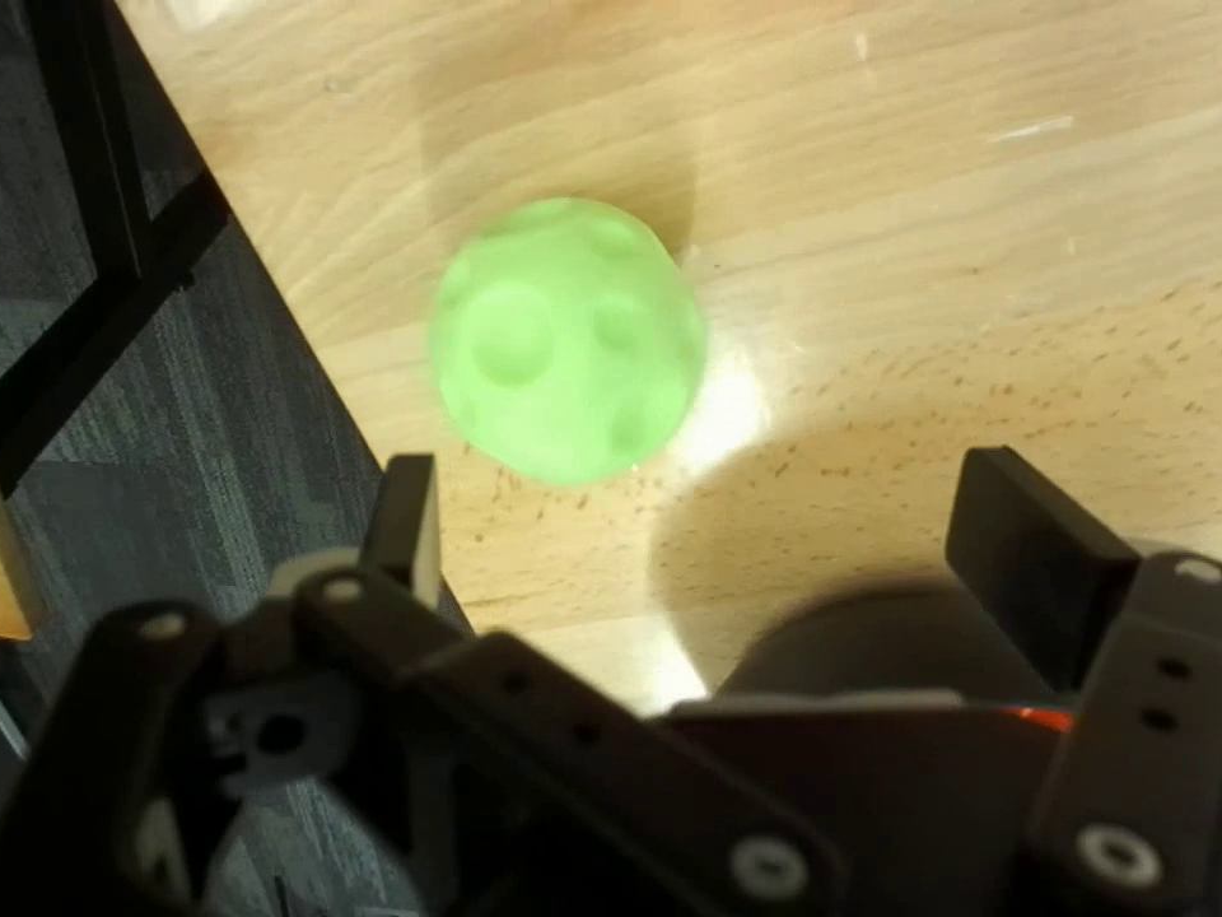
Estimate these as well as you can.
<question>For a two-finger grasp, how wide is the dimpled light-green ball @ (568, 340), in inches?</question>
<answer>About 2.4 in.</answer>
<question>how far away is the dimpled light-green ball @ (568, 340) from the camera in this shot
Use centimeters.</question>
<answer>About 19.2 cm.</answer>
